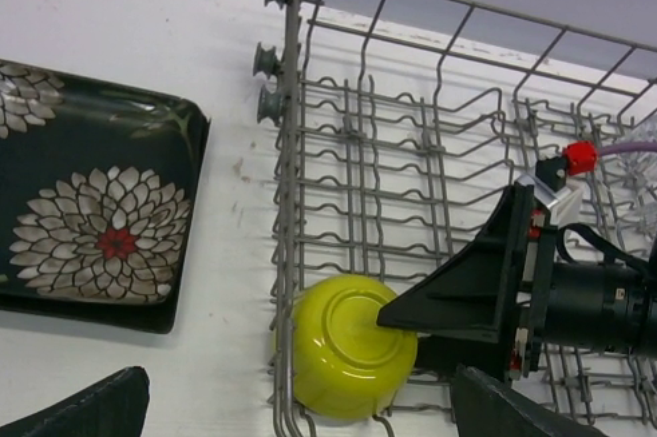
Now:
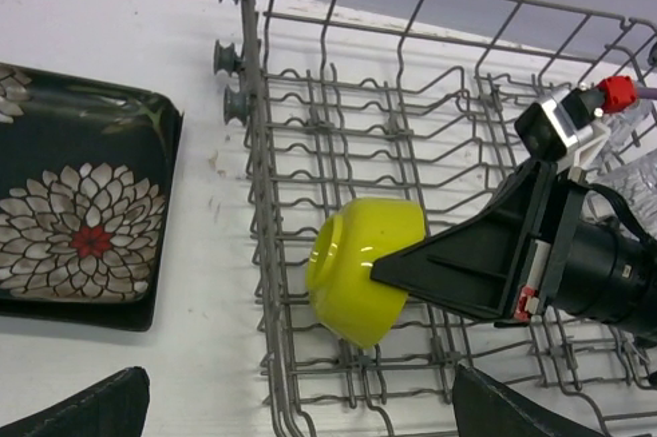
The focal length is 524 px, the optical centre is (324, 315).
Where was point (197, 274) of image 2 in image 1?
[219, 278]
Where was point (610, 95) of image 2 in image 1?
moved
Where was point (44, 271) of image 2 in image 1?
[70, 271]
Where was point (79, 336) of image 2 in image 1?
[101, 336]
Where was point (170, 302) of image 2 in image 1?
[191, 305]
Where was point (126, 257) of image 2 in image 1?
[150, 259]
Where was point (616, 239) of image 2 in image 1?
moved
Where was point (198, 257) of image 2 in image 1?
[220, 261]
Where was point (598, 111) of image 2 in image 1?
moved
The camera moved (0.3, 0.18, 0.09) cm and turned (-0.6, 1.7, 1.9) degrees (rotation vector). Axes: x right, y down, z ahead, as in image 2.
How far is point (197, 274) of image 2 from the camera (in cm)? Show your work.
Match in image 1: (219, 278)
Lens distortion: small
Without the rotation = (219, 278) rotated by (0.6, -1.7, -1.9) degrees = (201, 276)
Disparity in x = 201 - 197 = 4 px, too small to triangulate
Estimated depth ≈ 41.9 cm
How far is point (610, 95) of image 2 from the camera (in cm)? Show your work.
Match in image 1: it moved, so can't triangulate
Estimated depth ≈ 30.7 cm
